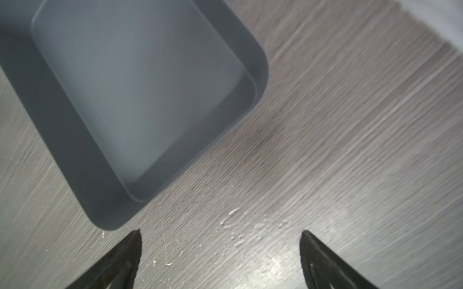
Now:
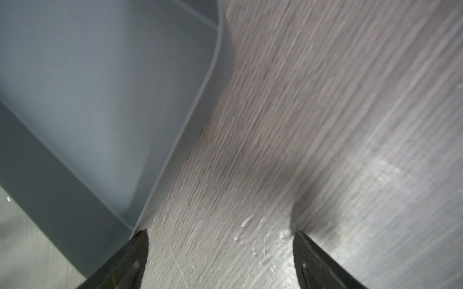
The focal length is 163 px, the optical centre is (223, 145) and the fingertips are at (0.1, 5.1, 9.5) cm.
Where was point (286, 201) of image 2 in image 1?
[265, 202]
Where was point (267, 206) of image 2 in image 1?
[251, 203]
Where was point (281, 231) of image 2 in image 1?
[256, 223]
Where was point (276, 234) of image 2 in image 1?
[252, 225]
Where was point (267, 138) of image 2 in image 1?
[264, 156]
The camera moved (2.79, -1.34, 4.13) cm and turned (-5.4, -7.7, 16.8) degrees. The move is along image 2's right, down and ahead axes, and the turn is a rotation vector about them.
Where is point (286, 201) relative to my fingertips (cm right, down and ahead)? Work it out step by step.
Match in image 1: (265, 202)
Lens distortion: small
Without the rotation = (265, 202) rotated by (5.4, 7.7, -16.8) degrees = (301, 170)
Shift in y = 170 − 201 = -31 px
Pixels from centre = 170 − 145 = 25 px
Depth = (focal length × move down − pixels from centre × move ahead) / shift = (163 × (-1.34) − 25 × 4.13) / (-31) = (-218.42 − 103.25) / (-31) = -321.67 / (-31) = 10.4 cm
Right of the camera ≈ 4.0 cm
Down from the camera ≈ 3.4 cm
From the fingertips = (right, down, depth) − fingertips = (4.0, 3.4, 10.4) − (0.1, 5.1, 9.5) = (3.9, -1.7, 0.9) cm
Between the fingers? no
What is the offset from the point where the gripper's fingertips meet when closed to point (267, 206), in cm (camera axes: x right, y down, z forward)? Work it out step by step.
Match in image 1: (251, 203)
Lens distortion: small
Without the rotation = (251, 203) rotated by (5.4, 7.7, -16.8) degrees = (287, 175)
Shift in y = 175 − 206 = -31 px
Pixels from centre = 175 − 145 = 30 px
Depth = (focal length × move down − pixels from centre × move ahead) / shift = (163 × (-1.34) − 30 × 4.13) / (-31) = (-218.42 − 123.9) / (-31) = -342.32 / (-31) = 11.0 cm
Right of the camera ≈ 3.0 cm
Down from the camera ≈ 3.8 cm
From the fingertips = (right, down, depth) − fingertips = (3.0, 3.8, 11.0) − (0.1, 5.1, 9.5) = (2.9, -1.3, 1.5) cm
Between the fingers? no
